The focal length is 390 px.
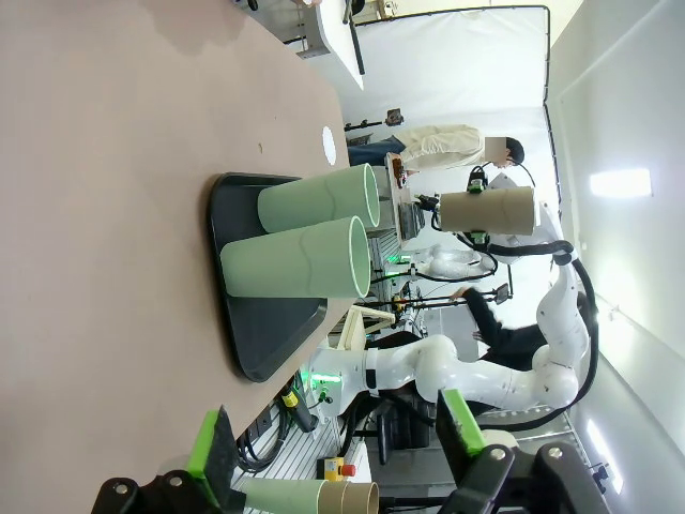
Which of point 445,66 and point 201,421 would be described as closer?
point 201,421

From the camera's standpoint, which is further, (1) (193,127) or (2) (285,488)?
(2) (285,488)

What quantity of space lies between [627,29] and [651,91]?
625mm

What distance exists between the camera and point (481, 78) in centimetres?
331.5

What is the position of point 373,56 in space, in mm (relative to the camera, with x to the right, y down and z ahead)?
(334, -1921, 3214)

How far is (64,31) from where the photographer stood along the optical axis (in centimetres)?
20.4

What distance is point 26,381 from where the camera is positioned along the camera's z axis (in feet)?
0.576

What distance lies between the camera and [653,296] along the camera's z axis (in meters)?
2.346

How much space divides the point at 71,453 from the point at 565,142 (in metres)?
4.777

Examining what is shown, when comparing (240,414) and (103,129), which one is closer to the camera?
(103,129)

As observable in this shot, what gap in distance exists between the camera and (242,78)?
1.694ft

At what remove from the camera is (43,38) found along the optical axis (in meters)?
0.185

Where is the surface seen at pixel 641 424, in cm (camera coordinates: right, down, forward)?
(257.0, 134.3, 234.3)

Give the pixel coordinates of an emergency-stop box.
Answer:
[345, 467]

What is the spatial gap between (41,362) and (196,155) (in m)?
0.277

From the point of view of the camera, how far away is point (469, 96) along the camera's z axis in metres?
3.481

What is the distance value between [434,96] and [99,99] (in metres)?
3.780

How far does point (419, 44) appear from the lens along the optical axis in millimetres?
3085
